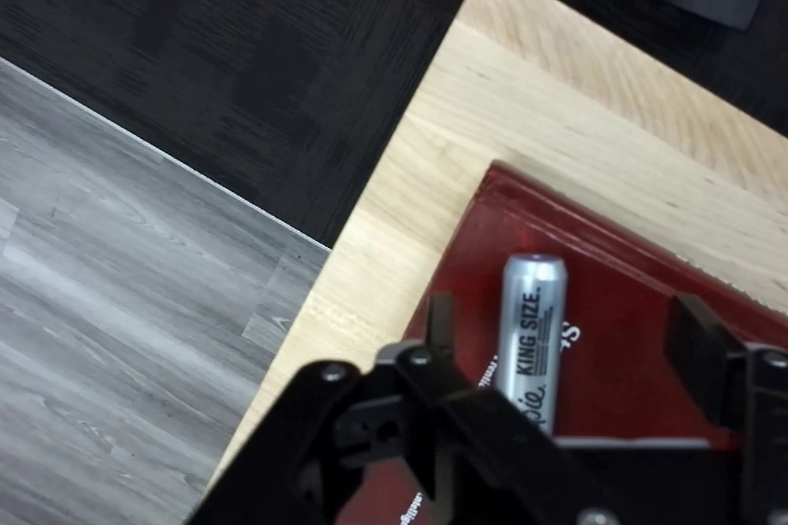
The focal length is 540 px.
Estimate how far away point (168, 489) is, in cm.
126.5
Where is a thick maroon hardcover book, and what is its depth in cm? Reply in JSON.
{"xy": [623, 396], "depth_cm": 19.5}
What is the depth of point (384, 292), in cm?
23.3
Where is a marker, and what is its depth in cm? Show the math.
Pixel: (535, 272)
Opposite edges: (499, 339), (560, 345)
Apparent size = sqrt((560 - 499)^2 + (345 - 339)^2) = 61 px
Real size ≈ 2.1 cm
Depth = focal length * real size / apparent size = 540 * 2.1 / 61 = 18.6 cm
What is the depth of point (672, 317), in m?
0.16
